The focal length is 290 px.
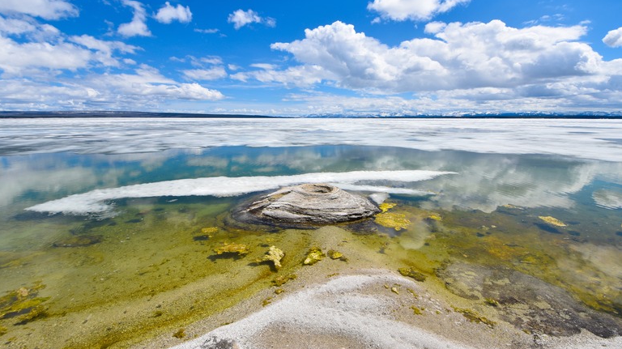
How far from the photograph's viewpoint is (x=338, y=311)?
20.1ft

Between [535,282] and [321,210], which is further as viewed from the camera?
[321,210]

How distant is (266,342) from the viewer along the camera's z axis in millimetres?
5264

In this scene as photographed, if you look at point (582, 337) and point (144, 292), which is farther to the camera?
point (144, 292)

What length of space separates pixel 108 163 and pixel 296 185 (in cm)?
1794

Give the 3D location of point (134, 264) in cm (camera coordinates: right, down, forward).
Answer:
(-537, 273, 870)

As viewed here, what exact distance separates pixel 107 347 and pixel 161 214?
25.2 feet

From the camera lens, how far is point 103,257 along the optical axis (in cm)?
906

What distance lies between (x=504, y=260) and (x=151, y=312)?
9.87 m

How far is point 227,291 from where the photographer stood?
24.2 ft

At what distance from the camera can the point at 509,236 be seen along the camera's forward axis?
10.3 m

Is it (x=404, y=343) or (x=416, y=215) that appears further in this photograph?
(x=416, y=215)

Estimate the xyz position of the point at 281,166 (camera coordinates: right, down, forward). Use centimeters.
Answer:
(-235, -63, 2278)

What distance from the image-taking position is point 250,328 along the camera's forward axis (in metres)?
5.63

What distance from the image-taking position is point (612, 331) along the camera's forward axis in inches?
227

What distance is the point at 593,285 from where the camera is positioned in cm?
737

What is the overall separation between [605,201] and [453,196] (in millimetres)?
7285

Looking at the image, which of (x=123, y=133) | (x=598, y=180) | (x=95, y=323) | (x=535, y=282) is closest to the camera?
(x=95, y=323)

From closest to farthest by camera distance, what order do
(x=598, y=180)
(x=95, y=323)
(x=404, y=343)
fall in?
(x=404, y=343) → (x=95, y=323) → (x=598, y=180)

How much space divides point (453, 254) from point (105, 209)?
1456 centimetres

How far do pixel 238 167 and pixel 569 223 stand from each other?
1982cm

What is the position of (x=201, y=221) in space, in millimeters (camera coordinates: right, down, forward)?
(-4545, 1953, 11867)

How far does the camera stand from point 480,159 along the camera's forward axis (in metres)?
25.9
